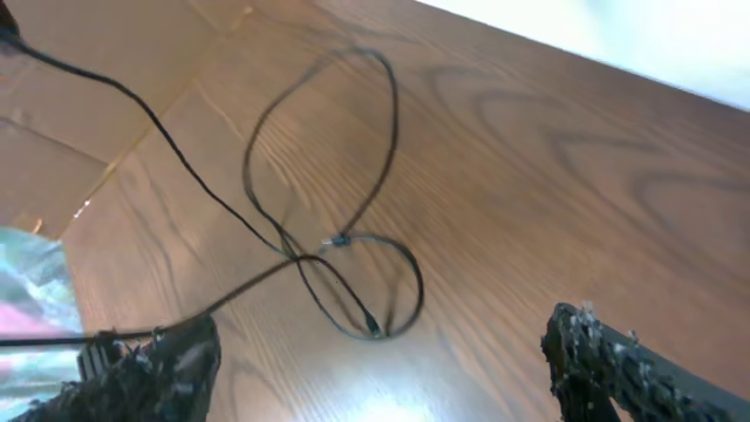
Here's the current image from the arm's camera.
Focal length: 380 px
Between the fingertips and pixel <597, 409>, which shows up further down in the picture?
In the picture, pixel <597, 409> appears further down.
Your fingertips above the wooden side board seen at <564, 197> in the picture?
No.
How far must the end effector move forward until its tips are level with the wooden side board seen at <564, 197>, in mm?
288 millimeters or so.
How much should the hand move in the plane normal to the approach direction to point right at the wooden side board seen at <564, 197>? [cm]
It's 20 centimeters to the right and 8 centimeters down.
